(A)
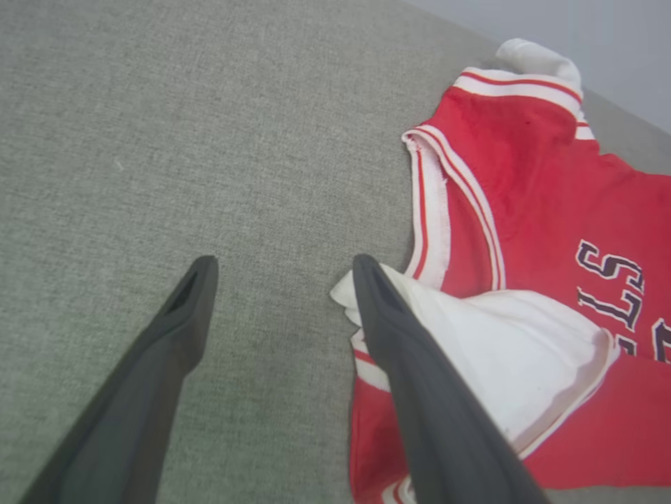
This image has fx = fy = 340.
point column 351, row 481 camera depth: 15.7 cm
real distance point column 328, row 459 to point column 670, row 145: 48.9 cm
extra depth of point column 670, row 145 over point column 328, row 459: 23.9 cm
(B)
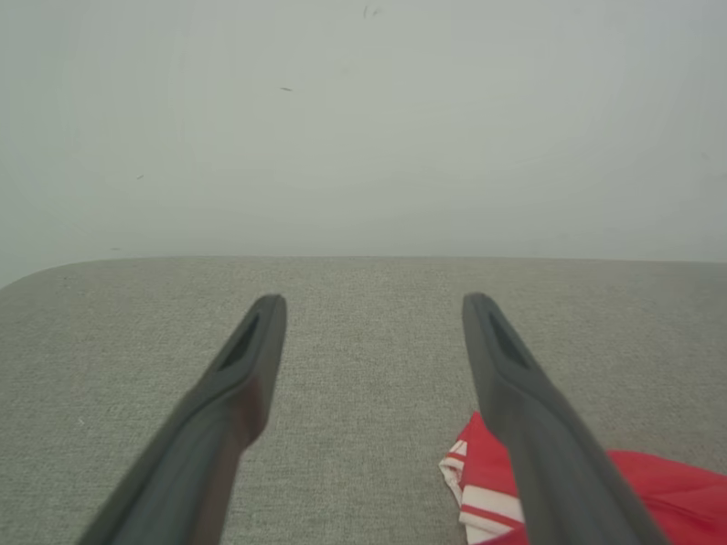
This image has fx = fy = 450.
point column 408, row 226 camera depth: 66.8 cm
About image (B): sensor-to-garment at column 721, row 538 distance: 17.2 cm
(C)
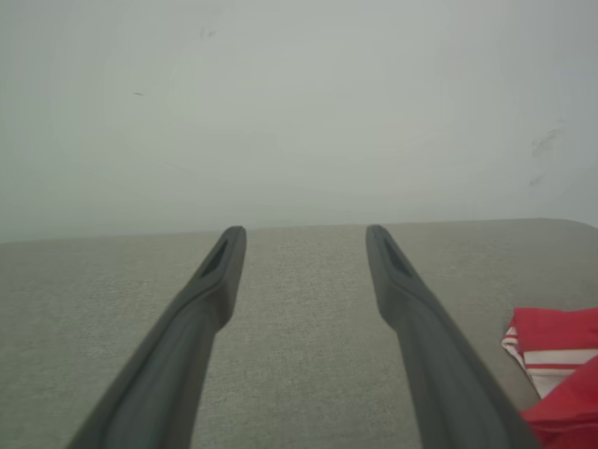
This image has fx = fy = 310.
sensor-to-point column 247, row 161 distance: 55.1 cm
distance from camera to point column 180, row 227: 58.8 cm
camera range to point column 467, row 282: 33.9 cm
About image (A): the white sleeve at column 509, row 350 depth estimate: 17.8 cm
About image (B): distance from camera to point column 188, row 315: 39.3 cm
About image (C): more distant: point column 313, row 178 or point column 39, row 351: Point column 313, row 178
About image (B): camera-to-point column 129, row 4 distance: 54.4 cm
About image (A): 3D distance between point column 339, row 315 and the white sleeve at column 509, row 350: 8.4 cm
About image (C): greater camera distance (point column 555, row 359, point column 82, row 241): Point column 82, row 241
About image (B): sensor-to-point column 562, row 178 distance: 63.4 cm
